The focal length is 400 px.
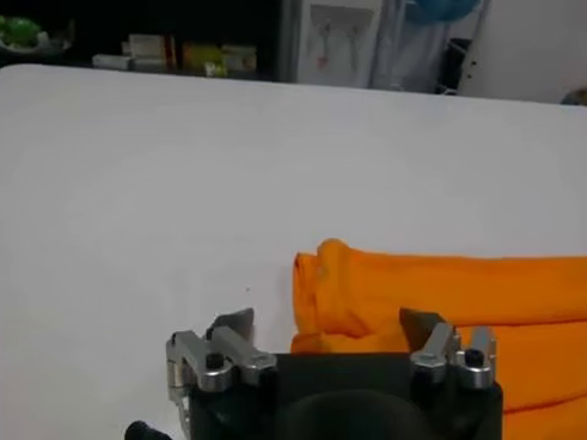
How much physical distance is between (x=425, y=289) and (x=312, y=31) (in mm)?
1397

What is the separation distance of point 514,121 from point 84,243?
1.857ft

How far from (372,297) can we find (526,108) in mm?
527

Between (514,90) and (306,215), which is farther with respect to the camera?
(514,90)

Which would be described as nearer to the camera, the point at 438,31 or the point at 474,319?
the point at 474,319

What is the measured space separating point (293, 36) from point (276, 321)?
1507mm

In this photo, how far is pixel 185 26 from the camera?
170.2 cm

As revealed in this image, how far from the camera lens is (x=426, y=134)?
1.596 feet

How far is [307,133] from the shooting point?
0.46 metres

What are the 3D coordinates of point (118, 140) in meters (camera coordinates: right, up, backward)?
(-0.176, 0.080, -0.406)

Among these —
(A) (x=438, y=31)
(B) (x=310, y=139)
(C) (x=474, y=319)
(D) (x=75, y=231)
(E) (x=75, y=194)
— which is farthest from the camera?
(A) (x=438, y=31)

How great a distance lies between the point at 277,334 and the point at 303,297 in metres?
0.03

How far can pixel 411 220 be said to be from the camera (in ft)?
1.10

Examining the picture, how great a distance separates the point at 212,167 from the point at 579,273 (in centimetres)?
31.6

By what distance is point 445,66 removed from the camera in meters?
1.84

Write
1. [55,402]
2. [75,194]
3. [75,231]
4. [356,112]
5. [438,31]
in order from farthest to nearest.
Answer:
[438,31] > [356,112] > [75,194] > [75,231] > [55,402]

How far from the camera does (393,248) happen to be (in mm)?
302

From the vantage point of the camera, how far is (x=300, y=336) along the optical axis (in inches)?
9.50

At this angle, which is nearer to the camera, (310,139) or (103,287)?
(103,287)

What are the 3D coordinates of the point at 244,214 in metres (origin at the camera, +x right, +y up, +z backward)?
(-0.039, 0.004, -0.322)

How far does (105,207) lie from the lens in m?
0.32

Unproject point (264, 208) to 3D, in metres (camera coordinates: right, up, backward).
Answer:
(-0.023, 0.009, -0.330)

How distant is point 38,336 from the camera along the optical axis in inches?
8.58
